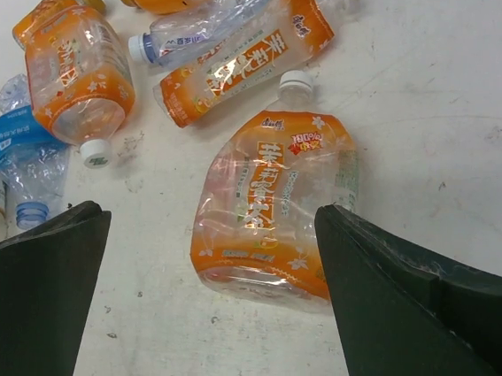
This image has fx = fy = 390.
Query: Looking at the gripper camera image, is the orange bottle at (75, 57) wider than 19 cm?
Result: Nope.
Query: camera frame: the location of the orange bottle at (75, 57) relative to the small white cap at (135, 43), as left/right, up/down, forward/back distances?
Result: Left by 6.7 cm, then down by 1.4 cm, then forward by 0.3 cm.
